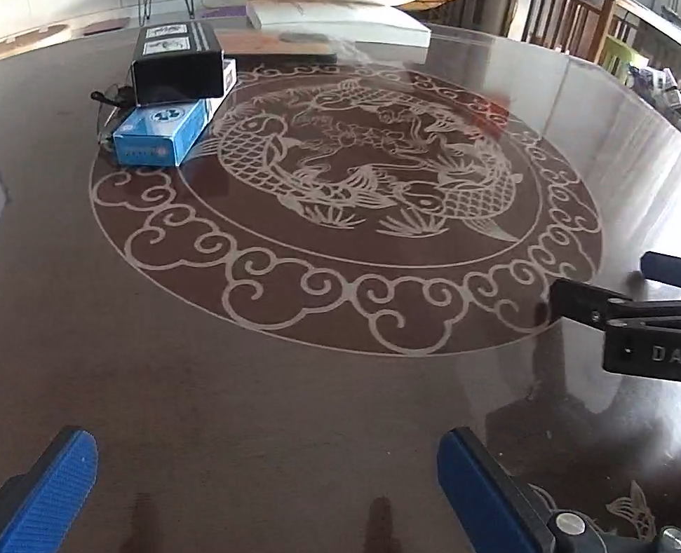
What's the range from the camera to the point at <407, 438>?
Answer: 15.3cm
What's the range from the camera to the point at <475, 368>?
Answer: 17.9cm
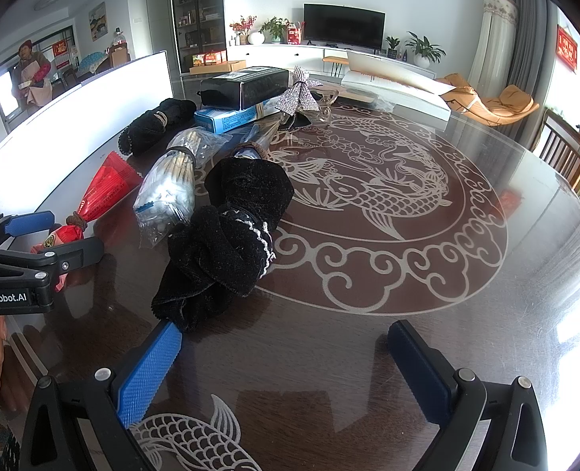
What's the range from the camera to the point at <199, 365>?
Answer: 9.9cm
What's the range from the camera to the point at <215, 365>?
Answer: 10.0cm
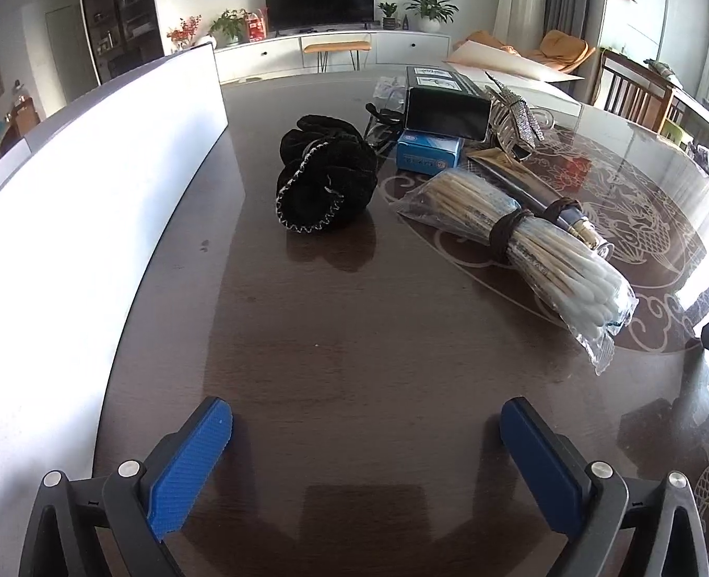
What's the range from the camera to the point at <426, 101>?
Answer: 18.4cm
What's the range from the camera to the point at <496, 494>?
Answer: 9.0cm
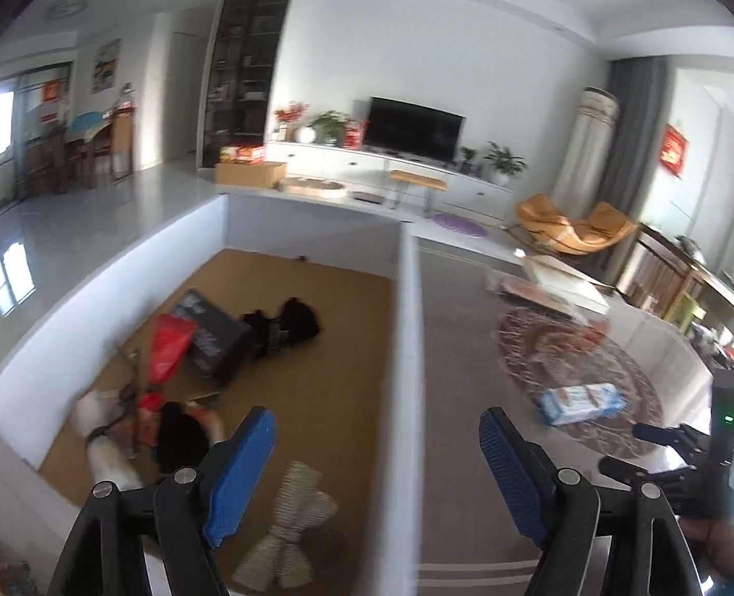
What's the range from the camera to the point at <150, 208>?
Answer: 205.8cm
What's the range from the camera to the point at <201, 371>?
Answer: 26.1cm
